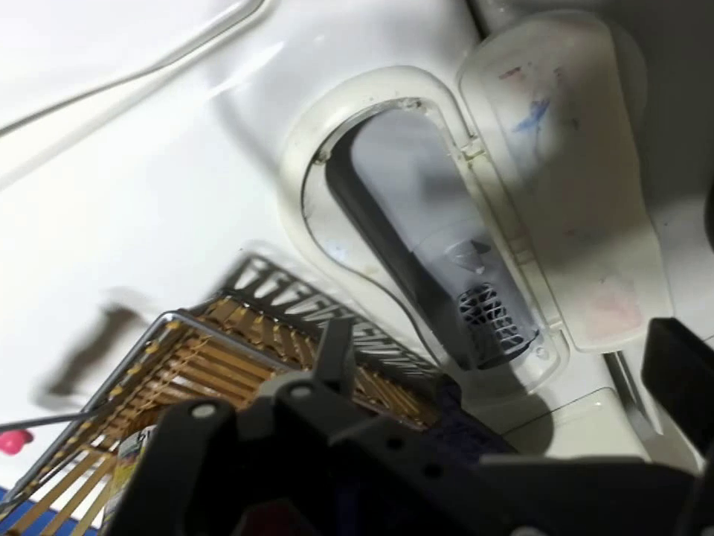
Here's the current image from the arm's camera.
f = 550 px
the small rounded white lid at (567, 200) distance from viewpoint:
36.7 centimetres
depth to the surface at (198, 64):
30.6 centimetres
the surface at (595, 384) distance from viewpoint:
52.0 centimetres
farther from camera (the surface at (404, 47) vs the surface at (369, 231)):
the surface at (369, 231)
